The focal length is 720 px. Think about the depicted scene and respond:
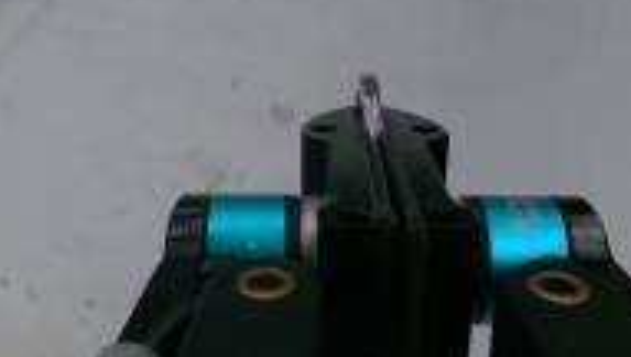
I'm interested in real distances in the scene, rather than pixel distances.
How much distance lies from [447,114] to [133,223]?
0.341 feet

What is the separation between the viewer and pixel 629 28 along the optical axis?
25.8cm

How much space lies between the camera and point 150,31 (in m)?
0.250

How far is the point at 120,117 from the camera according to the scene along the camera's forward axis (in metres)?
0.227

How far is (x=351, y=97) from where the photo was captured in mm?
236

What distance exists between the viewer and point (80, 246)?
202 millimetres

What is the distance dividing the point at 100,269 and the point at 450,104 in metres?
0.120

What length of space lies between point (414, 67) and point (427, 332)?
174 millimetres

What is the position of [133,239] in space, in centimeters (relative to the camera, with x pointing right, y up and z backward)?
(-5.2, -1.7, -20.3)

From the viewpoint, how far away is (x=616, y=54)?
0.250 meters

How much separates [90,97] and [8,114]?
1.04 inches

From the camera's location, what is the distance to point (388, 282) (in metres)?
0.081

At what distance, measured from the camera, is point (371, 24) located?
0.254 metres

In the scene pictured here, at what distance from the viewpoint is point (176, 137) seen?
22.4 centimetres

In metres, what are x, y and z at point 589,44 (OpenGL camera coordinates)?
(0.097, 0.047, -0.252)

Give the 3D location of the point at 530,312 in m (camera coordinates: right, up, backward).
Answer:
(0.020, -0.012, -0.068)

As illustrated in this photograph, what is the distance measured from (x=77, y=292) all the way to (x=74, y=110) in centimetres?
6.4
